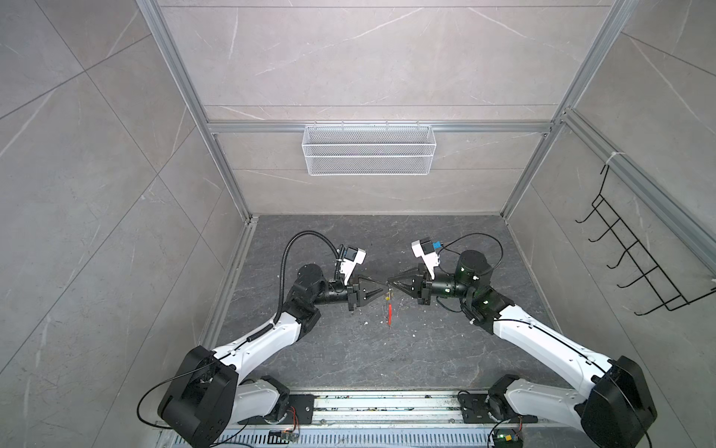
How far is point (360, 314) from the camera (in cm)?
93.3
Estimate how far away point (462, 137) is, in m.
0.990
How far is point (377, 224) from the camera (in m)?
1.198
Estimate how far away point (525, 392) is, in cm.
60.0
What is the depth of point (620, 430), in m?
0.392
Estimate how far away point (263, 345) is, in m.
0.505
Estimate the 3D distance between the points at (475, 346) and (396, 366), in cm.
26.3
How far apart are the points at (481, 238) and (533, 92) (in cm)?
54.9
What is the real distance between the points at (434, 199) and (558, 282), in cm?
55.3
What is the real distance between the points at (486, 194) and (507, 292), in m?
0.430
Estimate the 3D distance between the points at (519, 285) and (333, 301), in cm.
73.5
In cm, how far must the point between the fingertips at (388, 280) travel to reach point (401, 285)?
3.5
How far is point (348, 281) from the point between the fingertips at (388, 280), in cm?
10.0
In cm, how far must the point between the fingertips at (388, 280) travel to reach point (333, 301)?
14.3
